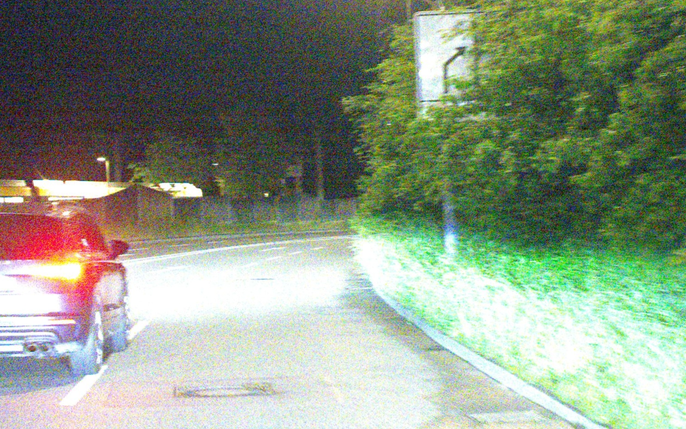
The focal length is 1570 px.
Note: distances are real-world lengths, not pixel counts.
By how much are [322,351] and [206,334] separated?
112 inches

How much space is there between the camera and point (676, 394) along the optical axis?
9.67 m

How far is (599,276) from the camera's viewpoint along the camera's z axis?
650 inches

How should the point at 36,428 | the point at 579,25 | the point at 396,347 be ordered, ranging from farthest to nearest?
the point at 396,347
the point at 579,25
the point at 36,428

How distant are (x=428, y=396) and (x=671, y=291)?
2924 millimetres

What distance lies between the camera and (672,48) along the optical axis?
42.4ft

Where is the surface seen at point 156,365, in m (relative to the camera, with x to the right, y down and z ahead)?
(-1.81, 1.46, 15.20)

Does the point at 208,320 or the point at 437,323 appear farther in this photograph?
the point at 208,320

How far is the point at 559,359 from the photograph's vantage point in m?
12.3

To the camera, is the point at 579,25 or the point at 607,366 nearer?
the point at 607,366

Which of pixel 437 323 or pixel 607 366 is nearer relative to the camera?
pixel 607 366

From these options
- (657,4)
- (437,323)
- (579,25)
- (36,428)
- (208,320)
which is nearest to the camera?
(36,428)

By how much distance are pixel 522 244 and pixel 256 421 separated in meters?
6.91

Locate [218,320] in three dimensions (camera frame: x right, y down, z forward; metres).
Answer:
(-1.70, 1.44, 21.58)

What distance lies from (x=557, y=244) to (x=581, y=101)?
1.66m

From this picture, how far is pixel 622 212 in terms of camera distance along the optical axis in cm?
1637

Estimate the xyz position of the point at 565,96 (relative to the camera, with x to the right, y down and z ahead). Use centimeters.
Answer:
(246, -130, 1741)

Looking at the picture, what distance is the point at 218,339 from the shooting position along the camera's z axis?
1819cm

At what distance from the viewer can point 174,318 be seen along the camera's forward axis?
21520 millimetres

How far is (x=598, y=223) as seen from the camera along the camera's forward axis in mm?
16850

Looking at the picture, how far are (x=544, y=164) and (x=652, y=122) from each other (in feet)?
9.46

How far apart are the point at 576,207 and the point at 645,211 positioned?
1.36m

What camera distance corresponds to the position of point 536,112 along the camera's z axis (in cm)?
1791
